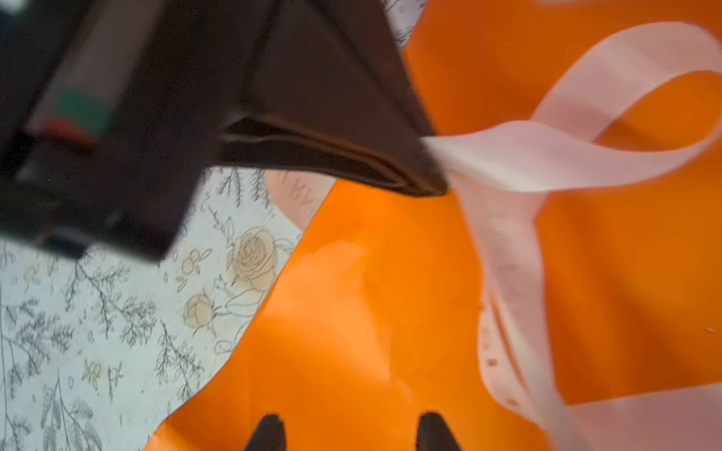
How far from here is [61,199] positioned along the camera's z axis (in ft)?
0.186

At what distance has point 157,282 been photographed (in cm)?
27.4

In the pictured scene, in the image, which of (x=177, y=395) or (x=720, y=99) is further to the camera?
(x=177, y=395)

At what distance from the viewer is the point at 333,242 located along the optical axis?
19.8 centimetres

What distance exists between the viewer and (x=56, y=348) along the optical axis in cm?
28.7

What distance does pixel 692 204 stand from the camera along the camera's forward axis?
158mm

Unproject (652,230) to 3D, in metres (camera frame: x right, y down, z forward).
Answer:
(0.094, 0.001, 0.162)

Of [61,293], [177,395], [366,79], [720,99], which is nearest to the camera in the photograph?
[366,79]

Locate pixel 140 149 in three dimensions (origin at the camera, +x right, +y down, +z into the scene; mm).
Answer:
(-29, -9, 62)

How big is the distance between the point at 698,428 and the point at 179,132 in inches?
6.14

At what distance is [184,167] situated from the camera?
65mm

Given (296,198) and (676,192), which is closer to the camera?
(676,192)

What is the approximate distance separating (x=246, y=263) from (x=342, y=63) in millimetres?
181

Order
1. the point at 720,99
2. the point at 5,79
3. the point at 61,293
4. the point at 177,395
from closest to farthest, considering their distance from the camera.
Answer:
the point at 5,79 < the point at 720,99 < the point at 177,395 < the point at 61,293

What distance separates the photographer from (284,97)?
7.9cm

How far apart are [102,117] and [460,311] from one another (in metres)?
0.139

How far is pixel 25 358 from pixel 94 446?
81 mm

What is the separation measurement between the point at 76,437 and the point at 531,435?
23.0 cm

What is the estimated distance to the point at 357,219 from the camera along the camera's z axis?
0.647 feet

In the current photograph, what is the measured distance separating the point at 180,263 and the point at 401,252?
0.144 m

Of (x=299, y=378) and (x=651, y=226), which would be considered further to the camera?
(x=299, y=378)

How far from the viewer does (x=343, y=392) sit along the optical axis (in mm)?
180

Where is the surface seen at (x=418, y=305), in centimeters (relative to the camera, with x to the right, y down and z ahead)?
(2.0, 2.6, 18.0)
